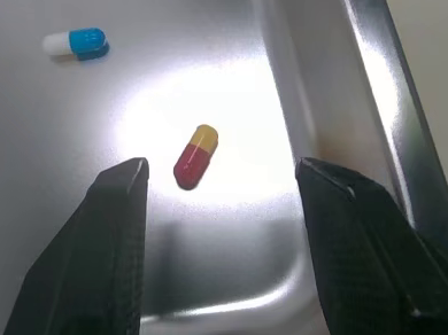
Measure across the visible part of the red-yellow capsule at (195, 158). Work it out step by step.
Physical size: about 2.0 cm
Opposite edges: (179, 187), (213, 127)
Size in the image = sqrt((213 - 179)^2 + (187 - 127)^2) = 69 px
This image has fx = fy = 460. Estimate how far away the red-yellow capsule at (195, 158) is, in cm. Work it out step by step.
Depth = focal length * physical size / size in the image = 460 * 2.0 / 69 = 13.3 cm
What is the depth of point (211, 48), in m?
0.144
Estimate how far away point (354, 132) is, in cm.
11.9
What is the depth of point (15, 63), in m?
0.149
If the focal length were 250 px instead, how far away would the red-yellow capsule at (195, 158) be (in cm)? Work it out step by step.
Depth = focal length * physical size / size in the image = 250 * 2.0 / 69 = 7.2 cm
